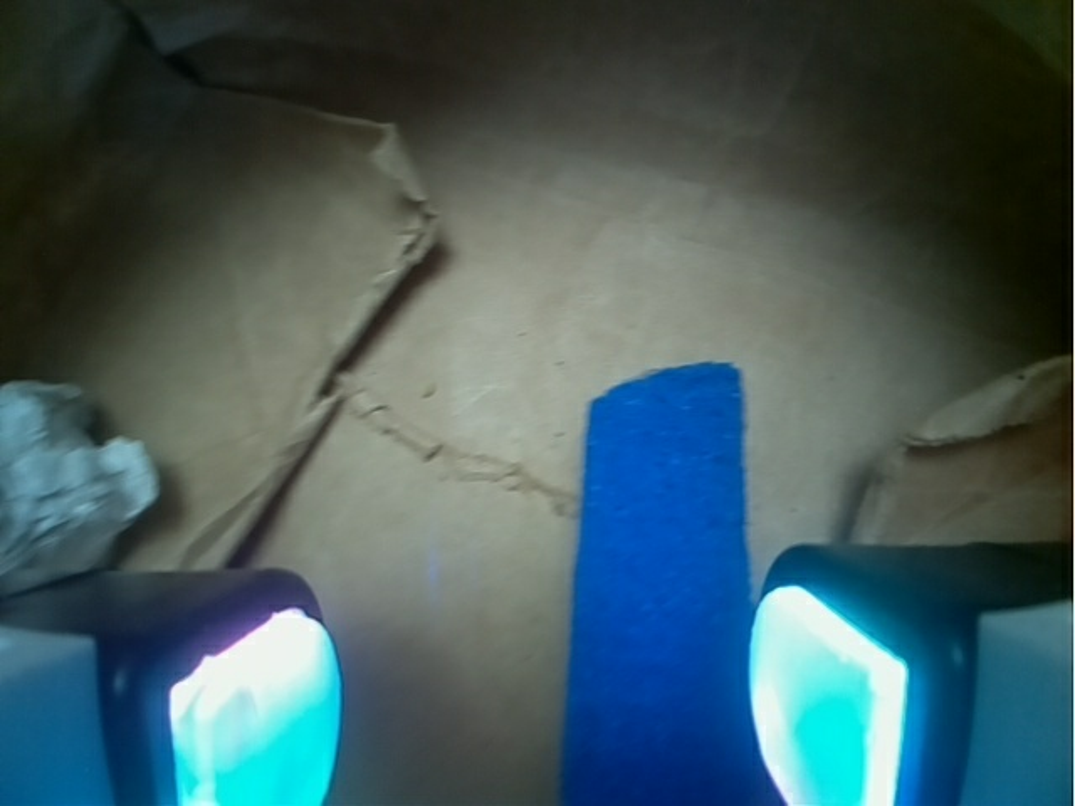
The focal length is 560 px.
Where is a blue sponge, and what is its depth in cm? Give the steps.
Pixel: (659, 734)
Edges: (575, 585), (748, 585)
Size in the image = 748 - 575 = 173 px
Real size ≈ 2.8 cm
Depth = focal length * real size / size in the image = 560 * 2.8 / 173 = 9.1 cm
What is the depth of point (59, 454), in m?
0.096
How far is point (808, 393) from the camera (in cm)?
10.3
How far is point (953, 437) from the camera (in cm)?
8.1
